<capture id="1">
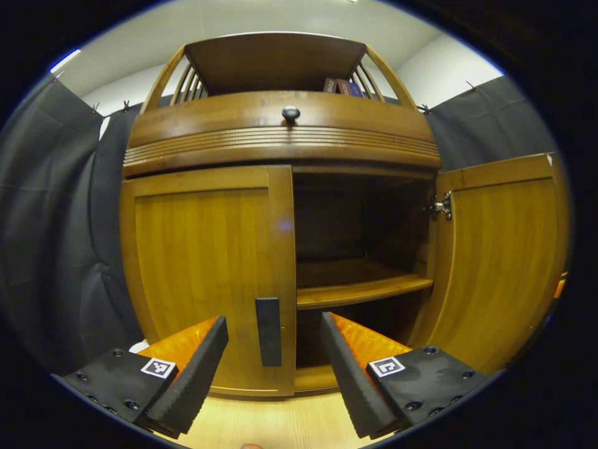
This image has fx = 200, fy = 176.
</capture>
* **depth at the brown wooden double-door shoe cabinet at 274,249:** 26 centimeters
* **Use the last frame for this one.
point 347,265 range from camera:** 49 centimeters
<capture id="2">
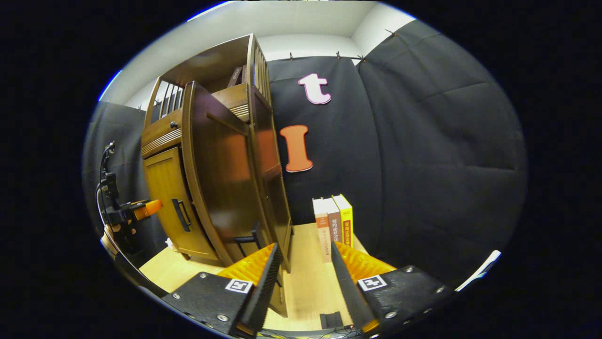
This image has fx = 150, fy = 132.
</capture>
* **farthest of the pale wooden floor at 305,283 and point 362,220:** Point 362,220
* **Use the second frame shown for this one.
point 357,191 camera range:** 98 centimeters
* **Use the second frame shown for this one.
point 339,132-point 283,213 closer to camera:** Point 283,213
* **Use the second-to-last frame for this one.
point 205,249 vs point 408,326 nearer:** Point 205,249
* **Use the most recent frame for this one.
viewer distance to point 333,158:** 96 centimeters
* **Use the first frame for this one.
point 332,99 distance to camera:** 27 centimeters
